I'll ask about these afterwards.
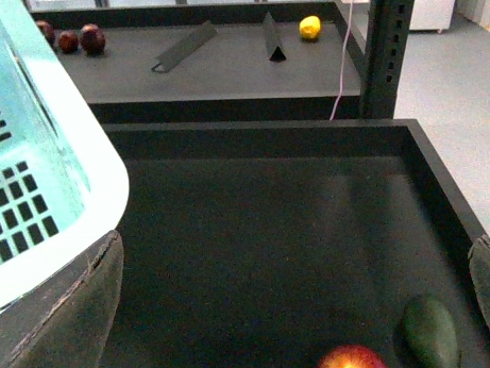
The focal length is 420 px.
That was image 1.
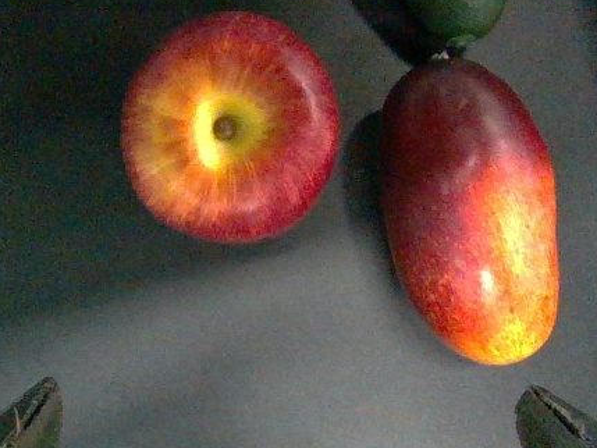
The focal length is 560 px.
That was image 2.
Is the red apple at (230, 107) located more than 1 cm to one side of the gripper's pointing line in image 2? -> Yes
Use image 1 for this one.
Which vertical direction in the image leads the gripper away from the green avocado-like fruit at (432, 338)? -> Up
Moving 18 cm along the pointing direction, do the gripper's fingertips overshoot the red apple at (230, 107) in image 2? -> Yes
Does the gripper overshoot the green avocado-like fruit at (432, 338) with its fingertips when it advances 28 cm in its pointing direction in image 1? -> Yes
